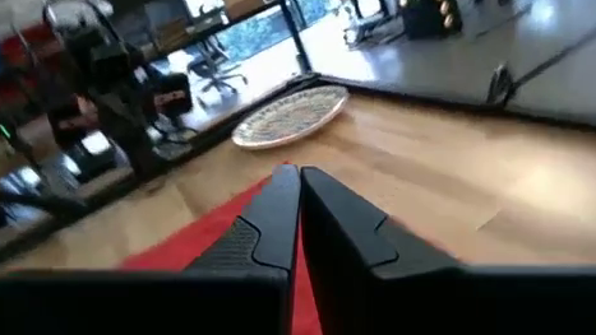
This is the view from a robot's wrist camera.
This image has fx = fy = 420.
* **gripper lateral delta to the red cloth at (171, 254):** Left by 12.0 centimeters.
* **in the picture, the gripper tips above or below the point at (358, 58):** Below.
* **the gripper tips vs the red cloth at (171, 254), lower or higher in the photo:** Higher.
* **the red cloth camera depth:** 46.7 centimeters.
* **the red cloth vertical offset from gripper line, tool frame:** Down by 25.1 centimeters.
